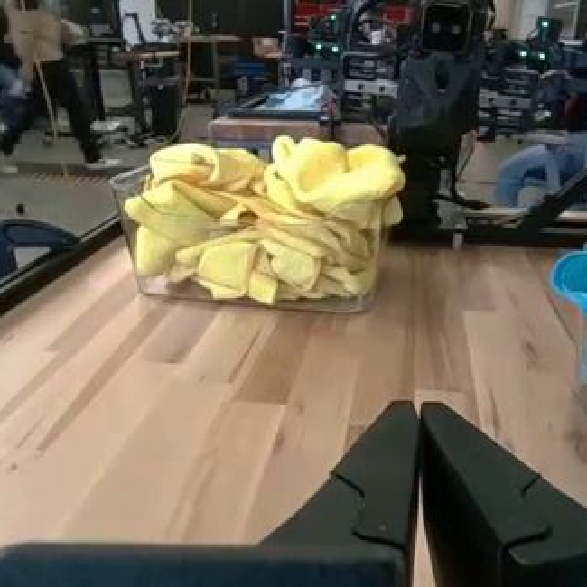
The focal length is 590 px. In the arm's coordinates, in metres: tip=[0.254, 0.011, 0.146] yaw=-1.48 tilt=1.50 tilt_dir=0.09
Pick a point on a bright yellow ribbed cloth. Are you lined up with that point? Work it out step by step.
Bright yellow ribbed cloth: at (253, 228)
Going straight down, the gripper lands: below the image
Gap right in the image ≈ -0.114 m
Gap up in the image ≈ 0.418 m
Image right, in the arm's axes = (cos(yaw), sin(yaw)) = (cos(-1.48), sin(-1.48)) = (0.091, -0.996)
Image up, in the arm's axes = (-sin(yaw), cos(yaw)) = (0.996, 0.091)
Move = gap right × image right + gap up × image up = -0.114 × (0.091, -0.996) + 0.418 × (0.996, 0.091) = (0.406, 0.152) m
Goal = tip + move = (0.254, 0.011) + (0.406, 0.152) = (0.660, 0.163) m
Length of the move = √(0.406² + 0.152²) = 0.434 m
Lined up (within 0.02 m)? 0.434 ≥ 0.02, so no
